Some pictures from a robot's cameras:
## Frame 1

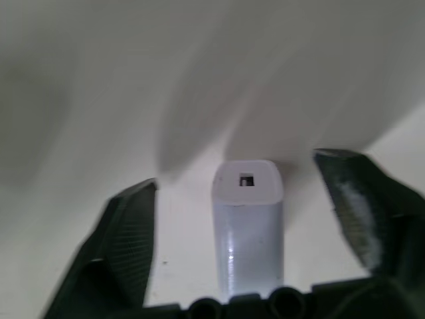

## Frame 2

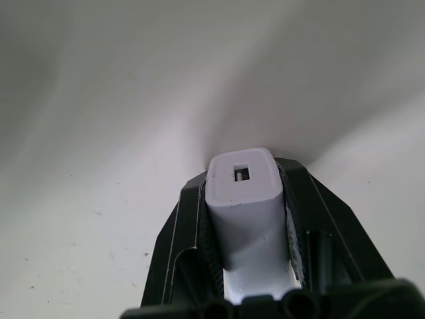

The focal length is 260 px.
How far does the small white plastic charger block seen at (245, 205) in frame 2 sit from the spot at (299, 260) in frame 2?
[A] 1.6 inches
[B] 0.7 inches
B
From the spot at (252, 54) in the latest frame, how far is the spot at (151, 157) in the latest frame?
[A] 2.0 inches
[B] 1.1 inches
A
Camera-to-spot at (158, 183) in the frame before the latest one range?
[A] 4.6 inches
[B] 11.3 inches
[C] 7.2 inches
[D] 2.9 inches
A
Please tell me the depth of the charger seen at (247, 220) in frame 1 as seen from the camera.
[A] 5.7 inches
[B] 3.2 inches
B
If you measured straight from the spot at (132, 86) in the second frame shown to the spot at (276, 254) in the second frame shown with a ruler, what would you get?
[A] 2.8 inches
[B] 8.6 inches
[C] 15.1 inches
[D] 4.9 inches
A
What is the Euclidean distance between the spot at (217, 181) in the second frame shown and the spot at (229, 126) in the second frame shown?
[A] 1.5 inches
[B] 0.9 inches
B
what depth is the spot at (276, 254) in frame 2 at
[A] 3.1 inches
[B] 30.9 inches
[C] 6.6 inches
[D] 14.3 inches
A
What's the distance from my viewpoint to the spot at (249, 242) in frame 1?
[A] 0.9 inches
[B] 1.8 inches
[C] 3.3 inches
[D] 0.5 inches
C
